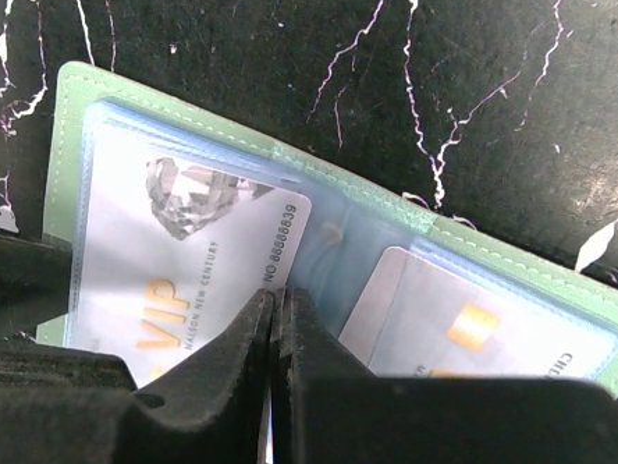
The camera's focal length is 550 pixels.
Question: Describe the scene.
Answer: A card holder with light green edging and clear plastic pockets lies open on a dark surface with pale veins. A white card sits in each side, the left one printed with a diamond and gold lettering. Black gripper parts cover the lower part of the view.

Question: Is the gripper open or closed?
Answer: The gripper looks closed, with its fingertips together.

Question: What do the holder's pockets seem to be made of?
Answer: Clear, flexible plastic

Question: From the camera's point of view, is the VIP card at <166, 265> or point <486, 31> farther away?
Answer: The VIP card at <166, 265>.

